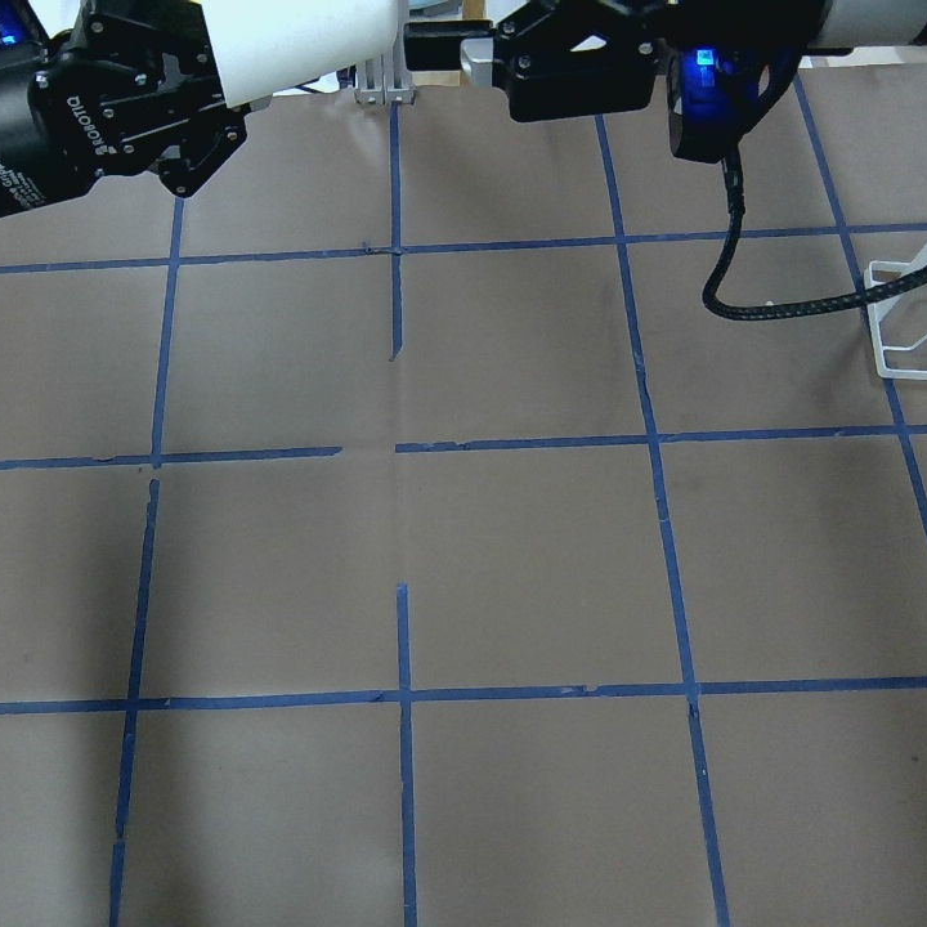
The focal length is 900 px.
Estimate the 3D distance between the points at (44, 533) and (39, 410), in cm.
13.8
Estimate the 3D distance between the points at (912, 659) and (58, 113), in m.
0.78
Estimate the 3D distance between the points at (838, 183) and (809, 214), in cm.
5.7
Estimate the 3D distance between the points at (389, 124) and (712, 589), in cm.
63.0
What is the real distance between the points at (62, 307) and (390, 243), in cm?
36.5
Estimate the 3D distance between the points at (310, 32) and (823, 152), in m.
0.82
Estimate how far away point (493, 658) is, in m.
0.80
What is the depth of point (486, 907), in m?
0.71
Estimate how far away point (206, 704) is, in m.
0.79
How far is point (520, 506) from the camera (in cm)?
85.4
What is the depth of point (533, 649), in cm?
79.7
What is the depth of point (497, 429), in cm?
88.8
